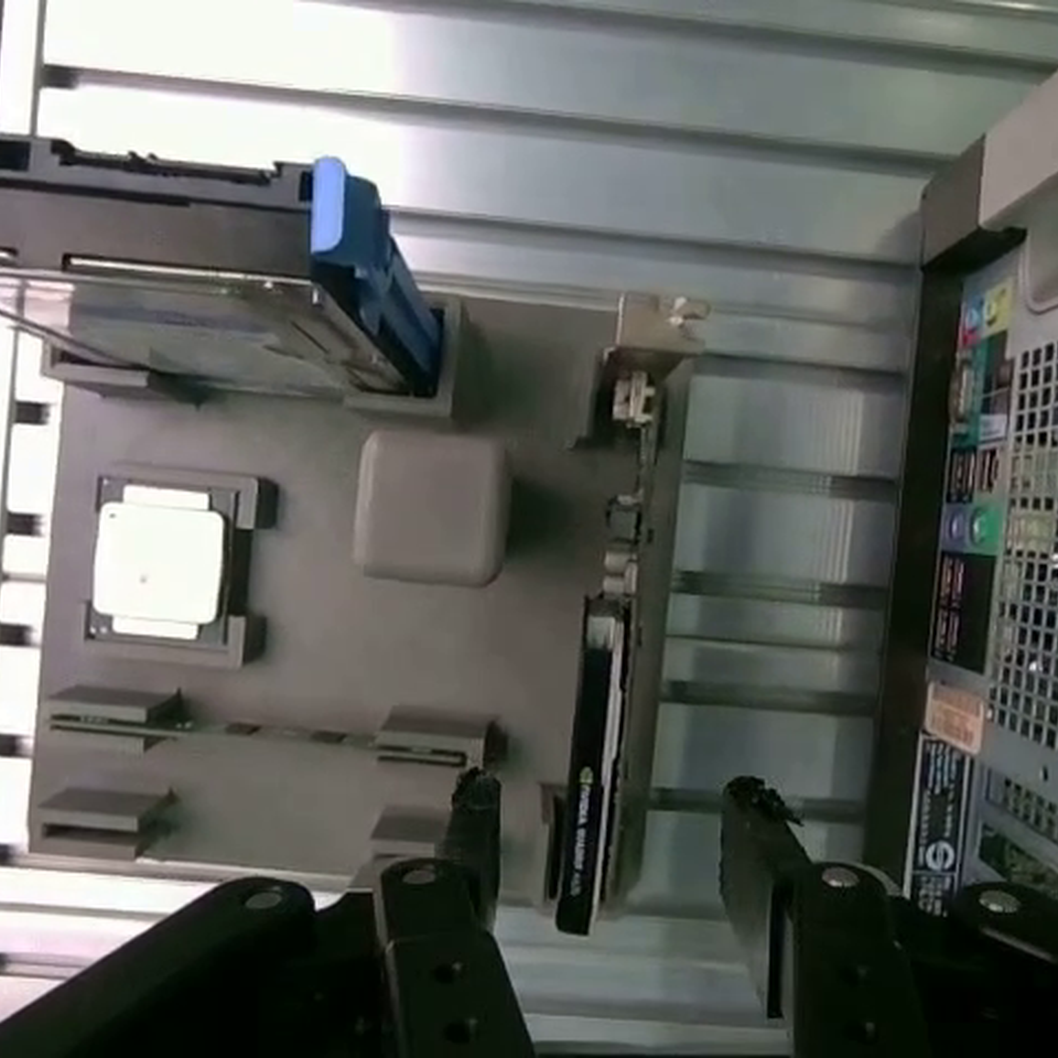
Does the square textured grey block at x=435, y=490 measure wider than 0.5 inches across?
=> yes
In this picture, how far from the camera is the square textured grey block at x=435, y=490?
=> around 6.6 inches
